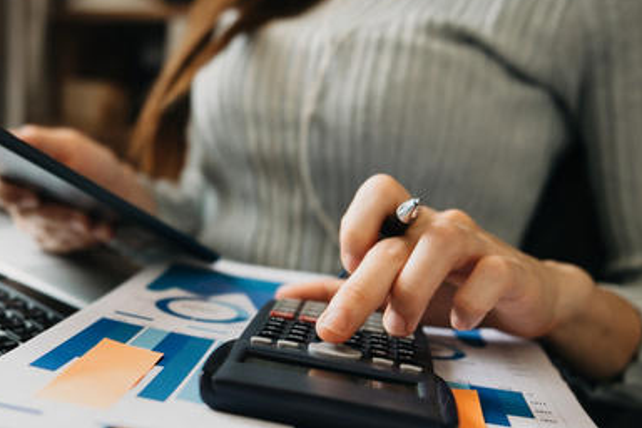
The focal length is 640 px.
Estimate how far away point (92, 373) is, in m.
0.283
